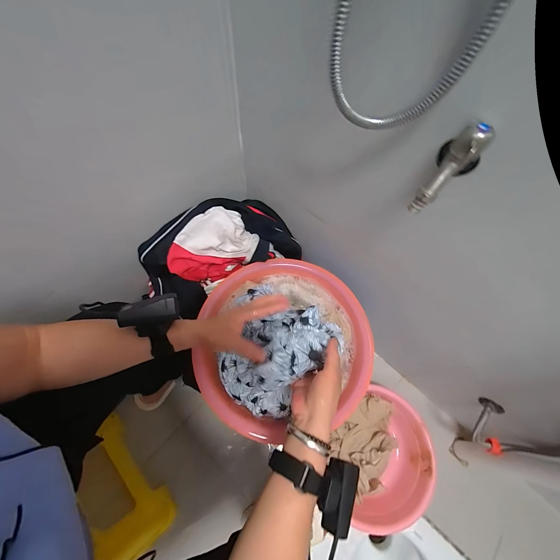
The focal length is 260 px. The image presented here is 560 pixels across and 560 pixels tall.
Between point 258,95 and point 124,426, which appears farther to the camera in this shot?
point 124,426

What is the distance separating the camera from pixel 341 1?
0.21m

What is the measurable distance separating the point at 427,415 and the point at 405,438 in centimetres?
11.9

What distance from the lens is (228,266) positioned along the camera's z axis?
1.911 feet

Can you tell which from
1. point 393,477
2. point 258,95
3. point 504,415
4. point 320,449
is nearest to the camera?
point 320,449

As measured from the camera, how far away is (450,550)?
653mm

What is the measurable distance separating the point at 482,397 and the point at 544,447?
5.16 inches

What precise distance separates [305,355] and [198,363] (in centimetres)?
22.6

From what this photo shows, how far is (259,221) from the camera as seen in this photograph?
24.46 inches

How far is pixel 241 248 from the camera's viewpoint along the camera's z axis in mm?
547

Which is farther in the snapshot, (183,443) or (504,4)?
(183,443)

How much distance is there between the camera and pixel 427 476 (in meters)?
0.61

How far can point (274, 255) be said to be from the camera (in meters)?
0.58

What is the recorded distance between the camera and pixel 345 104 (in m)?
0.28

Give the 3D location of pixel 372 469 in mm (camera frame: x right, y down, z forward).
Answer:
(224, 459, 620)

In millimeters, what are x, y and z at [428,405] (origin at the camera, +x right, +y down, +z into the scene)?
(438, 370, 753)

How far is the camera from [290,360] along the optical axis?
0.38 metres

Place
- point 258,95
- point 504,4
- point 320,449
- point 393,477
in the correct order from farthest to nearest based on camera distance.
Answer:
point 393,477, point 258,95, point 320,449, point 504,4

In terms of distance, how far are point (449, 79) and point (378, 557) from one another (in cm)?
106.9

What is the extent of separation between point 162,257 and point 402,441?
0.77 meters

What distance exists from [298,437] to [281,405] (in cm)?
14.8

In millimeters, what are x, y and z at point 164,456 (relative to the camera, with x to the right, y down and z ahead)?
(-299, 457, 663)

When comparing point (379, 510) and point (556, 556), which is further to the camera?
point (556, 556)
